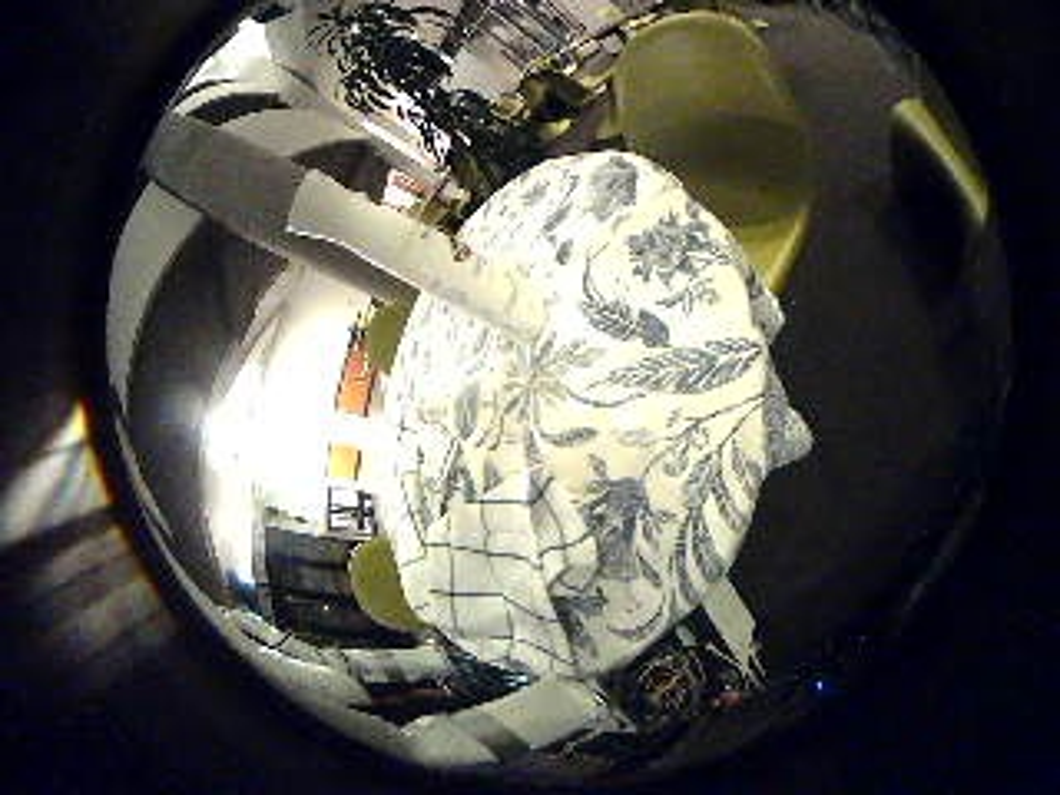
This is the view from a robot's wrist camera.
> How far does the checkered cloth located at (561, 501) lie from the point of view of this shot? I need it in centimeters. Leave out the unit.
18.0
